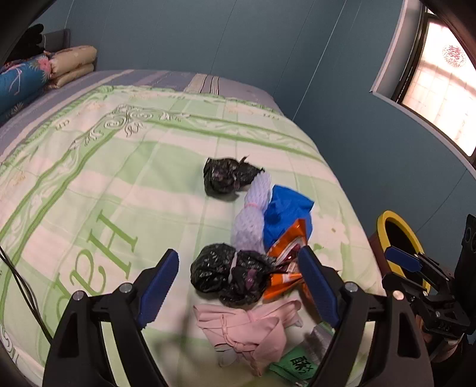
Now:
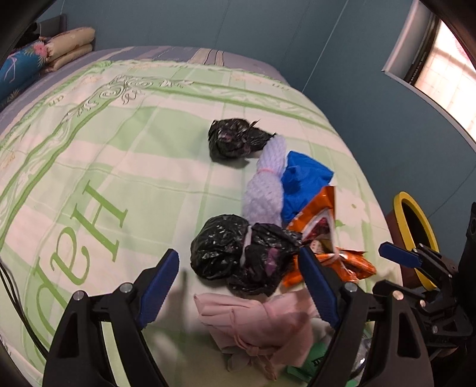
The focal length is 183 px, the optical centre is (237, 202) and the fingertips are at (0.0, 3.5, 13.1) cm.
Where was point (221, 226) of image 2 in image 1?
[214, 252]
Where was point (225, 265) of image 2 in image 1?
[216, 282]
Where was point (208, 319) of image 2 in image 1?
[204, 323]
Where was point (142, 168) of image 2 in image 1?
[147, 201]
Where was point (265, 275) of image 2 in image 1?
[246, 289]
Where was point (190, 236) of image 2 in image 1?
[190, 260]
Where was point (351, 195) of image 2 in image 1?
[332, 220]
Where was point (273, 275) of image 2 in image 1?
[252, 289]
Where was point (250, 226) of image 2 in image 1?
[236, 253]
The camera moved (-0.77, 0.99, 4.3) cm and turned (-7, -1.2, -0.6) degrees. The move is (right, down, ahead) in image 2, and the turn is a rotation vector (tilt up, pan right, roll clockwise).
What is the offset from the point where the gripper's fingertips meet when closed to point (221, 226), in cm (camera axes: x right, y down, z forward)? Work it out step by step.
Same point in image 1: (214, 252)
Lens distortion: small
Corrected for the turn = (214, 252) rotated by (7, 1.2, 0.6) degrees = (218, 228)
Disparity in x = 218 - 221 = -3 px, too small to triangulate
Depth by eye ≈ 13.5 cm
Right of the camera = (x - centre x) * depth / focal length = (221 - 237) * 13.5 / 183 = -1.2 cm
Down from the camera = (y - centre y) * depth / focal length = (226 - 202) * 13.5 / 183 = 1.8 cm
Offset = (right, down, depth) - fingertips = (-1.2, 1.8, 13.5) - (0.0, 3.5, 13.1) = (-1.2, -1.7, 0.4) cm
Would the fingertips close on that exact spot? maybe
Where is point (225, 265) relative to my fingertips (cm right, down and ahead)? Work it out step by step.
Same point in image 1: (216, 282)
Lens distortion: small
Corrected for the turn = (216, 282) rotated by (7, 1.2, 0.6) degrees = (220, 256)
Disparity in y = 256 - 265 = -9 px, too small to triangulate
Depth by eye ≈ 12.1 cm
Right of the camera ≈ -0.9 cm
Down from the camera ≈ 4.4 cm
Offset = (right, down, depth) - fingertips = (-0.9, 4.4, 12.1) - (0.0, 3.5, 13.1) = (-0.9, 0.9, -1.0) cm
Would the fingertips close on that exact spot? yes
